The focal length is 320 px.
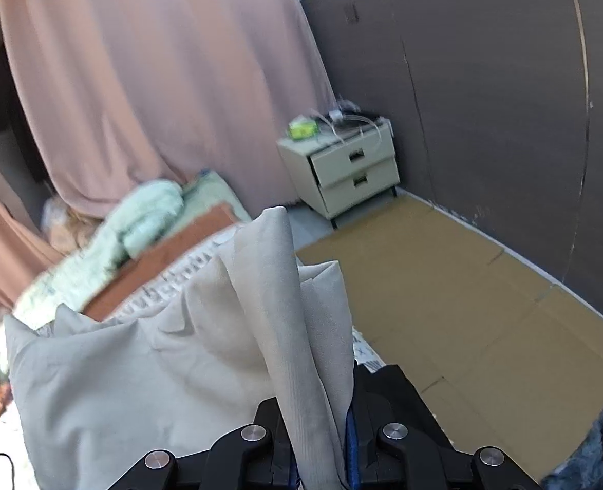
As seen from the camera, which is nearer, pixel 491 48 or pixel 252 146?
pixel 491 48

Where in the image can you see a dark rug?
[590, 485]

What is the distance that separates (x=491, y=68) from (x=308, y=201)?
1.074 m

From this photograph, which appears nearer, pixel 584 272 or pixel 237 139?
pixel 584 272

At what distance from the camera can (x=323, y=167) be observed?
132.9cm

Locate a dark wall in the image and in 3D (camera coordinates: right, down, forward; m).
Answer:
(522, 91), at (0.631, -0.486, 0.687)

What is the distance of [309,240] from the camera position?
4.949ft

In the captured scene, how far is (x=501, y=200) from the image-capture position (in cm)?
99.5

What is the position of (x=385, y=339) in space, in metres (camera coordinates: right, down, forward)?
(0.267, 0.296, 0.941)

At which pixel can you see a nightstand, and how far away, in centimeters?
(347, 168), 136.6 centimeters

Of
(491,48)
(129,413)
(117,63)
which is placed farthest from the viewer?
(117,63)

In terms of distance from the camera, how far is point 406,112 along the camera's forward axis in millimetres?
1252

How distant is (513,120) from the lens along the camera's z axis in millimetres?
775

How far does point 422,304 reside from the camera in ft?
3.270

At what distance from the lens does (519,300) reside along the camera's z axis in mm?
857

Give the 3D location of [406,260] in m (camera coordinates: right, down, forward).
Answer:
(0.409, 0.054, 1.194)

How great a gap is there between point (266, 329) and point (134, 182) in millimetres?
1546

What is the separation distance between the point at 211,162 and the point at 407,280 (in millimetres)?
1098

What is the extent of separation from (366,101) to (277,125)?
1.529ft

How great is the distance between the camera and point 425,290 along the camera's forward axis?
1040 mm
